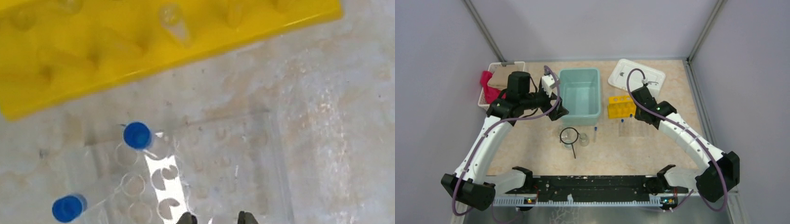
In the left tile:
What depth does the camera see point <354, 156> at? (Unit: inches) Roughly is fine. It's roughly 11 inches from the lens.
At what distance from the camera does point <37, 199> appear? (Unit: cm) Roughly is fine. I'd estimate 30 centimetres.
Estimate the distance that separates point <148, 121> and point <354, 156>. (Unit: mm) That's roughly 144 millimetres.
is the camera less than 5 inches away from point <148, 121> No
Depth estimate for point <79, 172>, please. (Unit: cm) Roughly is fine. 30 centimetres.
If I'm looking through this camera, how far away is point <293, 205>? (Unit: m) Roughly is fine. The camera is 0.29 metres from point <293, 205>.
